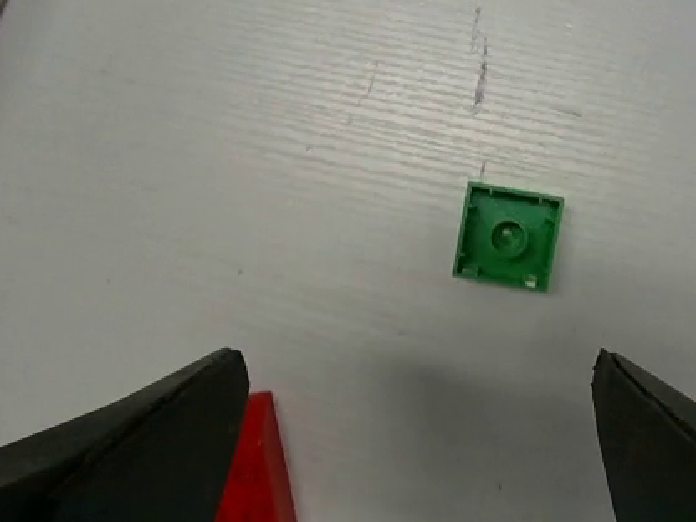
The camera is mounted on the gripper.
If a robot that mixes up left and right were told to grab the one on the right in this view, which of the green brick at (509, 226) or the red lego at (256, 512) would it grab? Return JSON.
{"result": "the red lego"}
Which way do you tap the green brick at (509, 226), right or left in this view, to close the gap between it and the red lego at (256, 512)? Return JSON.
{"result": "left"}
